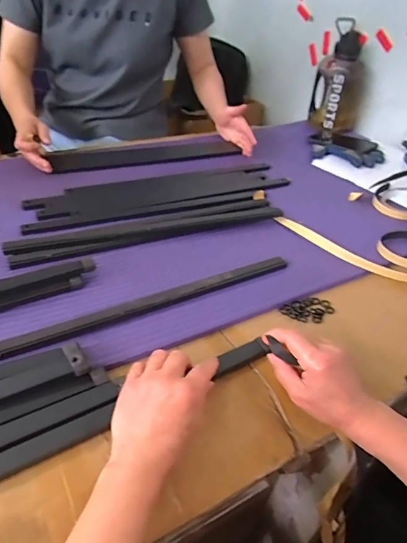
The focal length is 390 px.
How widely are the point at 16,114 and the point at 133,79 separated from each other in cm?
28.5

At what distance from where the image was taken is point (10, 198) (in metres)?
0.70

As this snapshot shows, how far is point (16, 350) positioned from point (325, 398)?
31.5 cm

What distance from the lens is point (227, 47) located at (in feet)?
4.93

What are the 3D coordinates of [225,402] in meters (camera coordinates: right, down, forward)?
(0.023, 0.135, 0.405)

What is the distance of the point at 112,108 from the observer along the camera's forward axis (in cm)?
100.4

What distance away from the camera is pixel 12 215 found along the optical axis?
65.5 centimetres

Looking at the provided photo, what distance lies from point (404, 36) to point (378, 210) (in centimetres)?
56.9

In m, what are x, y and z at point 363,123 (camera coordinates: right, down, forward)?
(0.662, -0.611, 1.627)

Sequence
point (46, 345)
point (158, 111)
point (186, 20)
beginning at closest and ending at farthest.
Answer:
1. point (46, 345)
2. point (186, 20)
3. point (158, 111)

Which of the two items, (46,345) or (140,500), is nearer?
(140,500)

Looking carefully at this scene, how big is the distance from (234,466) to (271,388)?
0.283ft

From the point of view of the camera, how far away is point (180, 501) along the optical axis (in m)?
0.34

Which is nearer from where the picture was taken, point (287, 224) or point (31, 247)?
point (31, 247)

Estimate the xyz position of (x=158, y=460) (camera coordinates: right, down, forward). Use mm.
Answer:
(-36, 150, 311)

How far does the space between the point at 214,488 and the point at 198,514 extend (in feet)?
0.09

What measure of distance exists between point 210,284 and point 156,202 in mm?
281

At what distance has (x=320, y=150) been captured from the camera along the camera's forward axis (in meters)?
0.97

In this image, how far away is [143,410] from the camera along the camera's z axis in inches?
13.22

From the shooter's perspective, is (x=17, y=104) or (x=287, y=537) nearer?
(x=287, y=537)

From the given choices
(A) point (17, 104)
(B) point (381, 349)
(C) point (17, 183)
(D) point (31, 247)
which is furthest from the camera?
(A) point (17, 104)

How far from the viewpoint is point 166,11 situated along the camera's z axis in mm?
917

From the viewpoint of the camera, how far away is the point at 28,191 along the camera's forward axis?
28.33 inches
